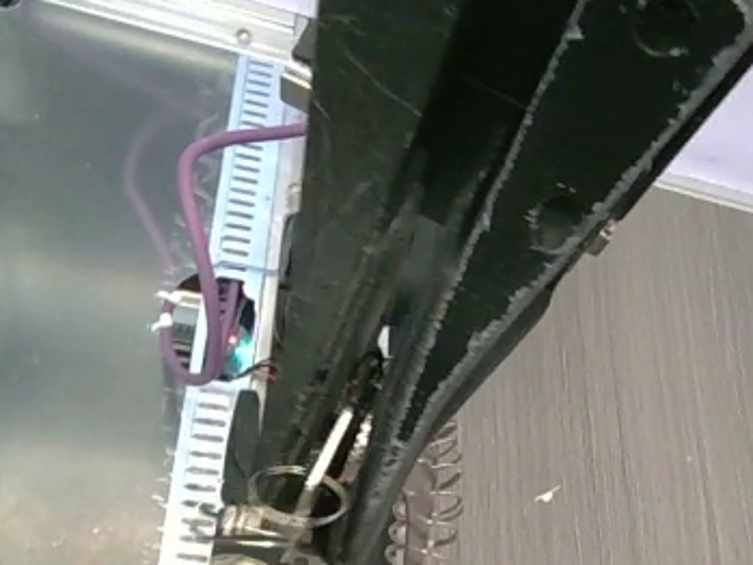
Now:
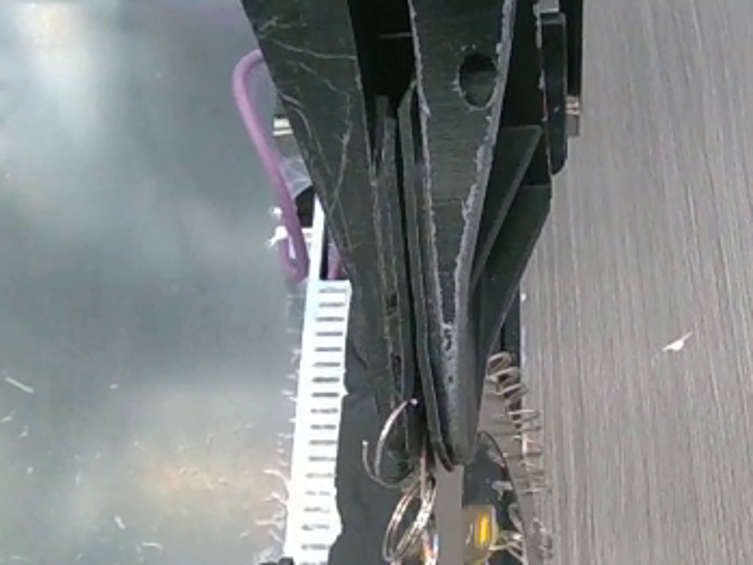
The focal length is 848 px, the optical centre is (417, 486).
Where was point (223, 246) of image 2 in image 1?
[94, 322]
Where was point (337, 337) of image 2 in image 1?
[217, 443]
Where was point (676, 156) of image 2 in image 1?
[553, 313]
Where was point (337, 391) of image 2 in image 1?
[213, 502]
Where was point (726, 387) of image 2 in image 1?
[587, 543]
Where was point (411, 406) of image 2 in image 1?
moved
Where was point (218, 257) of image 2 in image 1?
[88, 333]
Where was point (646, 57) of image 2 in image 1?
hidden
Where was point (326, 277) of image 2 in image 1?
[208, 375]
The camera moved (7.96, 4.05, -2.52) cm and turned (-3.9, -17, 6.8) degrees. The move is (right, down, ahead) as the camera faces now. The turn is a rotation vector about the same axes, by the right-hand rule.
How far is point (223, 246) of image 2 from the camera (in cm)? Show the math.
Match in image 1: (94, 322)
Lens distortion: small
Without the rotation = (94, 322) rotated by (3.9, 17, -6.8) degrees = (338, 297)
Parallax in x = 338 - 223 = 115 px
Pixels from centre = 338 - 417 = -79 px
Depth = (focal length · move right - pixels from centre · move ahead) / parallax = (848 · 7.96 - (-79) · (-2.52)) / 115 = (6750.08 - 199.08) / 115 = 6551 / 115 = 57.0 cm
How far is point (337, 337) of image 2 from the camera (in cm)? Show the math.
Match in image 1: (217, 443)
Lens distortion: small
Without the rotation = (217, 443) rotated by (3.9, 17, -6.8) degrees = (464, 395)
Parallax in x = 464 - 337 = 127 px
Pixels from centre = 464 - 417 = 47 px
Depth = (focal length · move right - pixels from centre · move ahead) / parallax = (848 · 7.96 - 47 · (-2.52)) / 127 = (6750.08 - (-118.44)) / 127 = 6868.52 / 127 = 54.1 cm
